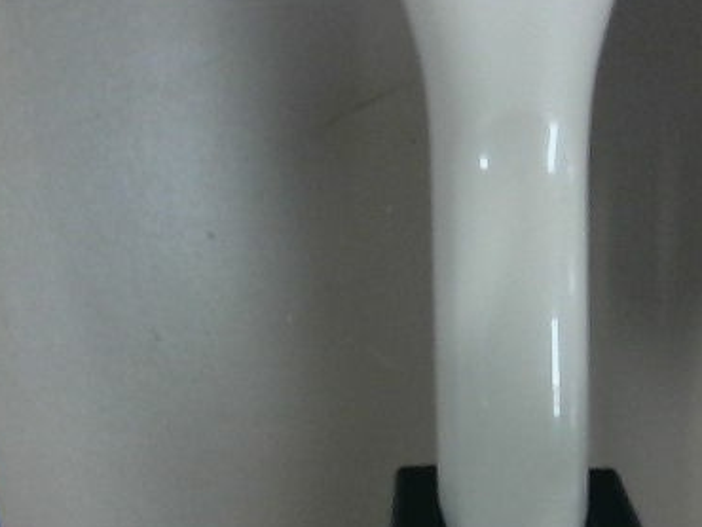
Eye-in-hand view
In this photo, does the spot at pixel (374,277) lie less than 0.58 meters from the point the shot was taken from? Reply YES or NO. YES
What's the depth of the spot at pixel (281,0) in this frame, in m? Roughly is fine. The spot at pixel (281,0) appears at a camera distance of 0.22 meters.
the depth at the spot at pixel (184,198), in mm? From where the picture was taken, the spot at pixel (184,198) is about 243 millimeters away.
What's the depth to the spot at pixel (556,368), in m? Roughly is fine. Seen from the camera, the spot at pixel (556,368) lies at a depth of 0.13 meters.
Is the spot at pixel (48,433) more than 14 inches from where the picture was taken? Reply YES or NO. NO
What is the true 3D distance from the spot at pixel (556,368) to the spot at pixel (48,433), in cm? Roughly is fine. From the spot at pixel (556,368) to the spot at pixel (48,433) it is 19 centimeters.
